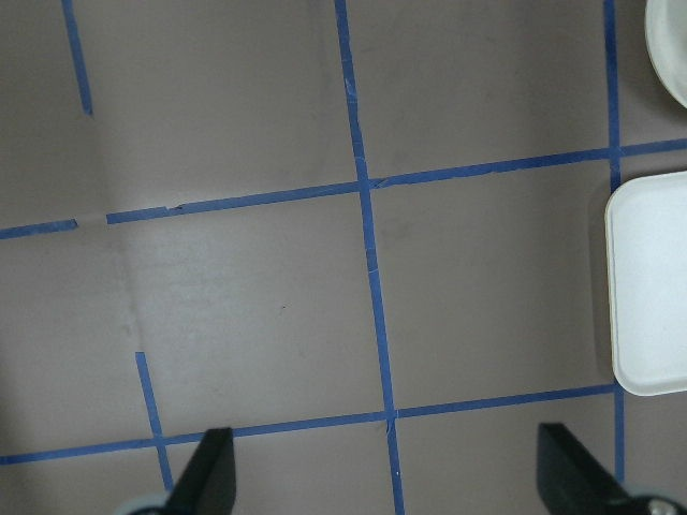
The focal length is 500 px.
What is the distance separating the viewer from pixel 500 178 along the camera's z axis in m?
0.474

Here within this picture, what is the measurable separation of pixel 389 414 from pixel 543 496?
1.291 ft

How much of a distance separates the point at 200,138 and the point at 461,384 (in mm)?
355

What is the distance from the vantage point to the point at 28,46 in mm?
453

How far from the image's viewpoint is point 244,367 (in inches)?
20.19

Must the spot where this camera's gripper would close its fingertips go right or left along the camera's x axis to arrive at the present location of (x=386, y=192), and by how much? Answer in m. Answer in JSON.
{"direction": "right", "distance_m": 0.028}

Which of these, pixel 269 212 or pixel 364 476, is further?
pixel 364 476

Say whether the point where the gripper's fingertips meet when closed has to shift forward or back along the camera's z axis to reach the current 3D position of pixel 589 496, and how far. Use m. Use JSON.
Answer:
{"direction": "back", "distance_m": 0.047}

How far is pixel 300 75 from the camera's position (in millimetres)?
457

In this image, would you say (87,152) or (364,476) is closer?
(87,152)

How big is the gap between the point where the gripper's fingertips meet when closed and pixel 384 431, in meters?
0.388

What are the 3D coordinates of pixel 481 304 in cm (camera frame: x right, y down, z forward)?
(13.5, 4.7, 49.9)

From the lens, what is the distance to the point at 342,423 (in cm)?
52.4

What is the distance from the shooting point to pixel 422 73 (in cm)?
45.6

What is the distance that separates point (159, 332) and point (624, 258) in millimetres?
467

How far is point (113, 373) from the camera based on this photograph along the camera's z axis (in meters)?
0.515

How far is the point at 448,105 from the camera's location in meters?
0.461

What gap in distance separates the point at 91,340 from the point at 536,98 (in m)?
0.494

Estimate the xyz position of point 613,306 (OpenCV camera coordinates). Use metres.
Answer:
(0.265, 0.048, 0.494)

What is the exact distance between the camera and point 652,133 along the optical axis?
0.465m

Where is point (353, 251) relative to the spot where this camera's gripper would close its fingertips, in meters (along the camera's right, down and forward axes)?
(-0.004, -0.063, 0.329)

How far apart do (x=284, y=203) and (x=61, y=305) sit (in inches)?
9.80

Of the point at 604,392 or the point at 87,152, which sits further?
the point at 604,392

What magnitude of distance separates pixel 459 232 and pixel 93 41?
0.382 m

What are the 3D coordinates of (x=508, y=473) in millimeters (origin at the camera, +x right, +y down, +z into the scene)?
(174, 232, 535)
